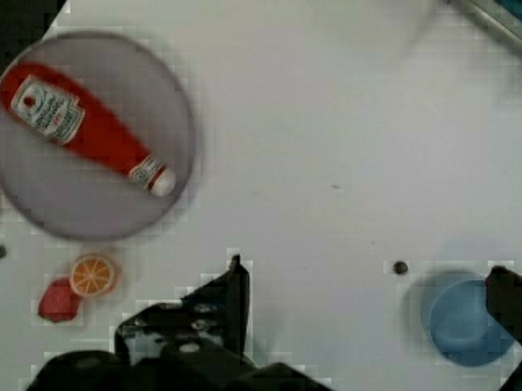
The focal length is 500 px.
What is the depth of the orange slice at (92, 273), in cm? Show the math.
Real size ≈ 4.2 cm
Edge pixels: (92, 256), (92, 295)
Size in the image = 295 - 256 = 39 px
Distance from the camera = focal length * real size / size in the image = 500 * 4.2 / 39 = 53.8 cm
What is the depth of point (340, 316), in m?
0.602
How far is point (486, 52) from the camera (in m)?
0.609
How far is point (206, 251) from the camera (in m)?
0.601
